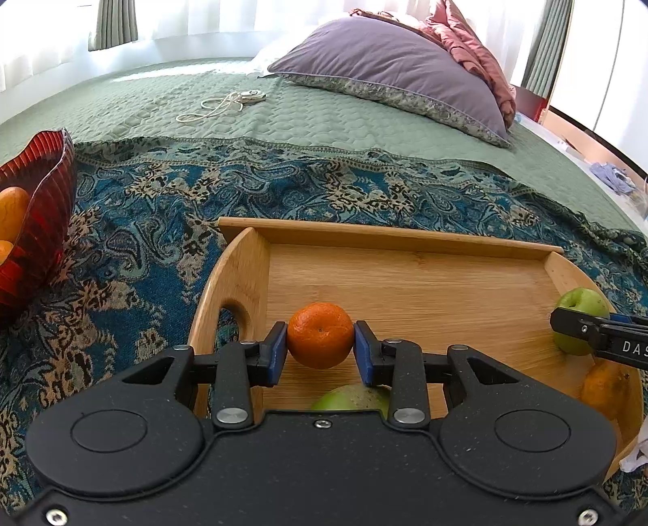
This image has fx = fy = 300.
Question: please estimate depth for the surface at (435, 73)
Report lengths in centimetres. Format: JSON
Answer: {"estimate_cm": 62.8}

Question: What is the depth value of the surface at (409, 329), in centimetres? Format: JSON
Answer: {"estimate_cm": 19.4}

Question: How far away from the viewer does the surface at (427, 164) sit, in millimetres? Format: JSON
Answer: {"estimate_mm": 425}

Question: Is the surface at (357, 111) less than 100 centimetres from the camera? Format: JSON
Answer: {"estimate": true}

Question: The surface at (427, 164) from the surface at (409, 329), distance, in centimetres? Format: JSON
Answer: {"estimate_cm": 31.4}

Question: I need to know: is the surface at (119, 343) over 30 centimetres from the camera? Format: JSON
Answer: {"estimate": false}

